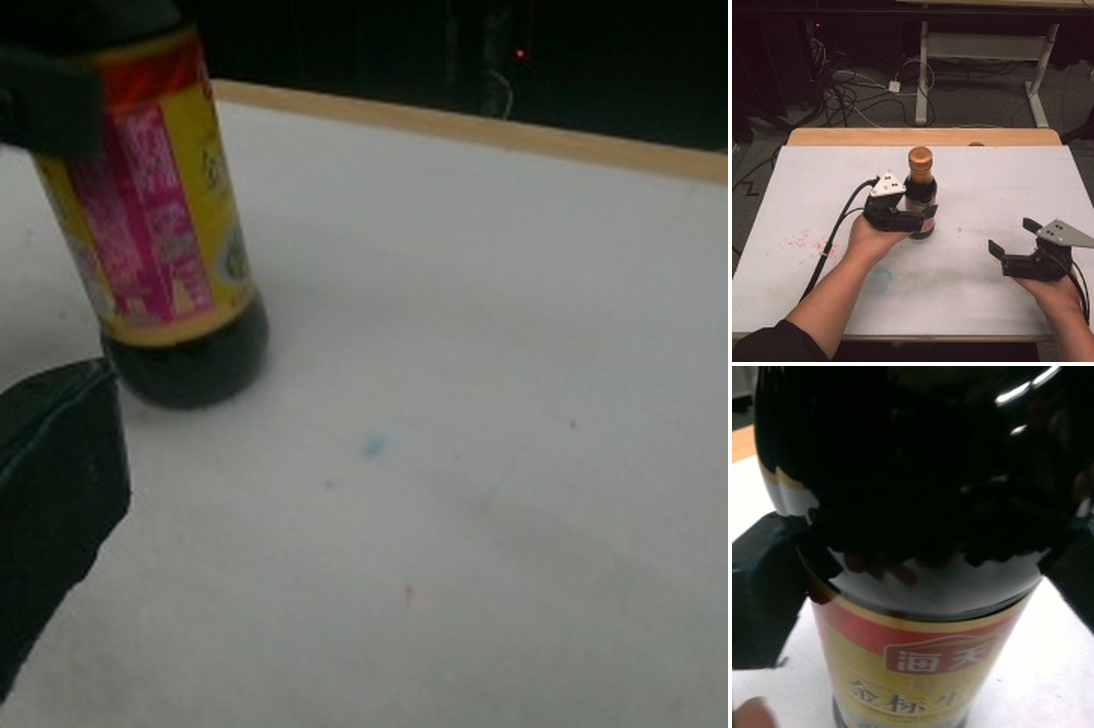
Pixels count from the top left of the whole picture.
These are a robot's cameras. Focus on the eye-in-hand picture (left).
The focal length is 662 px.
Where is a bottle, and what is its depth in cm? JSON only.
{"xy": [171, 213], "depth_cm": 21.0}
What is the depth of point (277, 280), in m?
0.330
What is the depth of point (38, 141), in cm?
17.4
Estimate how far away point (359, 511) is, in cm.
21.6
